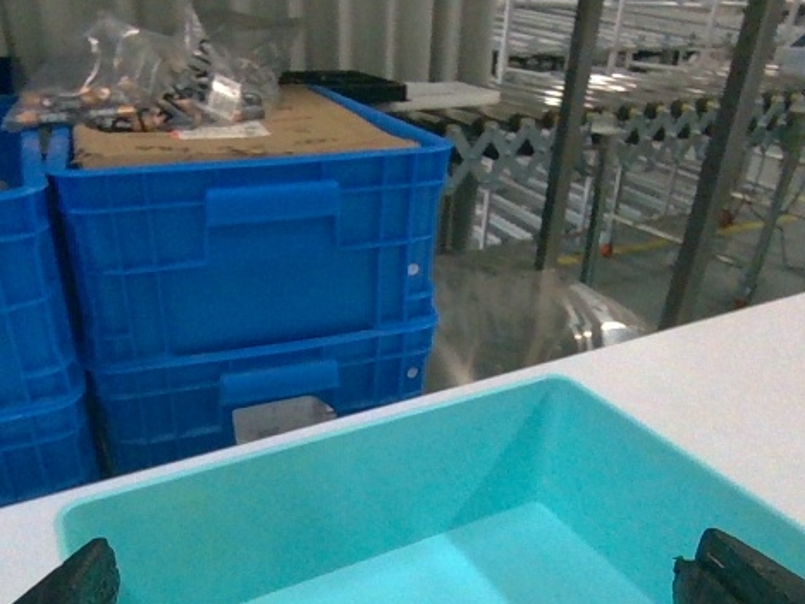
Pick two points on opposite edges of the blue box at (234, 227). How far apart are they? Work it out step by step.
Real span ≈ 30.1 cm
Edge pixels: (70, 251), (438, 199)
Span in pixels = sqrt((438 - 70)^2 + (251 - 199)^2) = 372 px
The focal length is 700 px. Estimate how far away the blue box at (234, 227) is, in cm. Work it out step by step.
Depth = focal length * real span / span in pixels = 700 * 30.1 / 372 = 56.6 cm
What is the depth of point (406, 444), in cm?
41.3
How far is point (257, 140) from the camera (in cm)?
65.7
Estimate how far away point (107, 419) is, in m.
0.59
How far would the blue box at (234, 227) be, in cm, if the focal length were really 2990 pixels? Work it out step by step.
Depth = focal length * real span / span in pixels = 2990 * 30.1 / 372 = 241.9 cm
